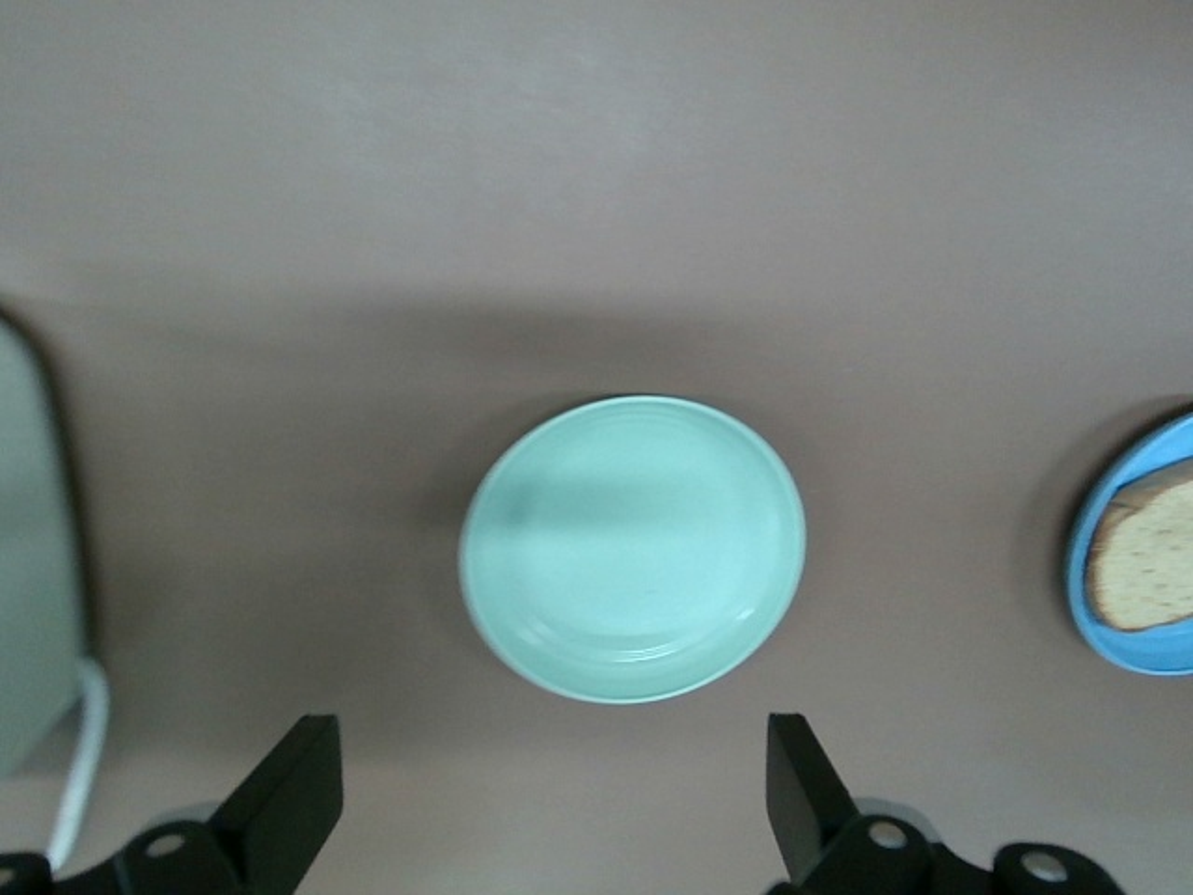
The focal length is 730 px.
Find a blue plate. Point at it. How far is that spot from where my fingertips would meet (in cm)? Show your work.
Where the fingertips would meet: at (557, 728), depth ≈ 16.4 cm
Blue plate: at (630, 545), depth ≈ 44.0 cm
Forward = object depth − fingertip depth = 44.0 − 16.4 = 27.6 cm
Right of the fingertips ≈ 2.8 cm
Down from the fingertips ≈ -0.8 cm
Total distance = √(forward² + right² + down²) = √(27.6² + 2.8² + (-0.8)²) = 27.8 cm
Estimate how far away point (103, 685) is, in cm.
43.3
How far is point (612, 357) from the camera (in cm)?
40.6
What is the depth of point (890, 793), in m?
0.544
